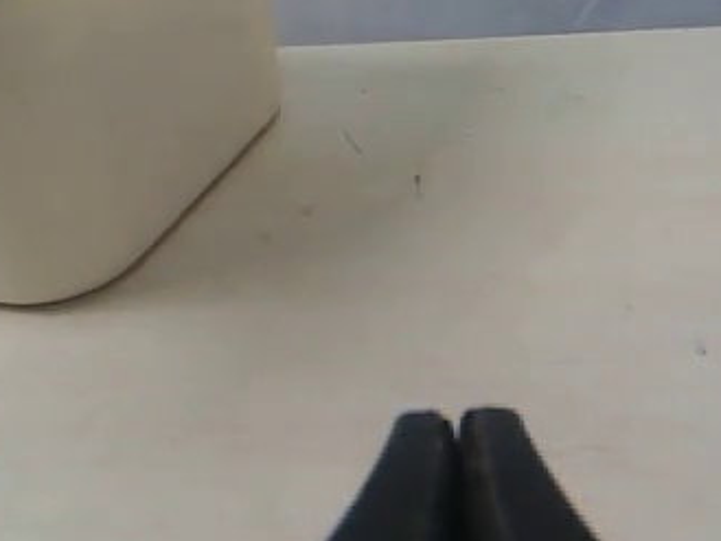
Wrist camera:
camera to pixel (336, 362) distance pls
Give it in meters.
0.432 m from the camera.
Tell me the distance from the viewpoint to pixel (110, 325). Give it in meters.
Roughly 0.470 m.
Pixel (461, 44) vs pixel (435, 141): is the first one nearer the camera? Reply YES or NO.
NO.
Could you estimate how far pixel (44, 145) is from the camera in meters?
Pixel (44, 145) sits about 0.435 m away.
what depth is pixel (717, 331) at
Give it in meters.
It's about 0.414 m away.
